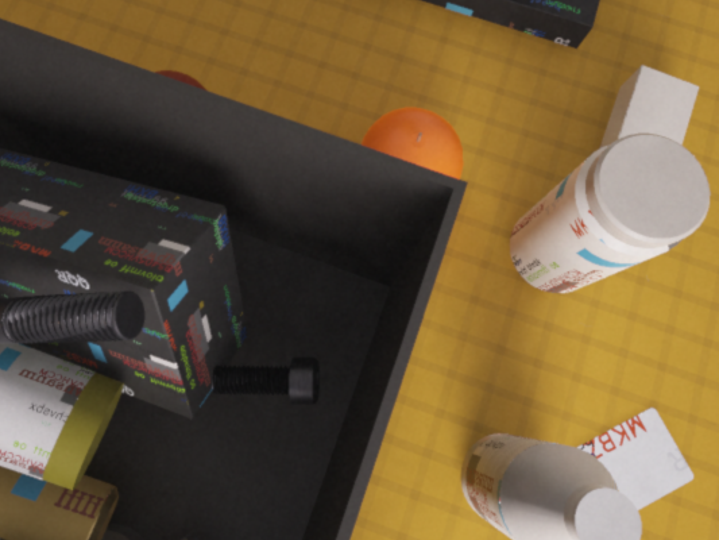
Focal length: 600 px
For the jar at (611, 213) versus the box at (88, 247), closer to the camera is the box.
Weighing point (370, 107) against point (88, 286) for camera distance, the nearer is point (88, 286).
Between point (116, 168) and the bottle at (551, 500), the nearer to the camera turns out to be the bottle at (551, 500).
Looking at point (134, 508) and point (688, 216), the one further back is point (134, 508).
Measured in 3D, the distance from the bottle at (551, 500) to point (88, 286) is 24.3cm.
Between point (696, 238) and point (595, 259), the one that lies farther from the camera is point (696, 238).
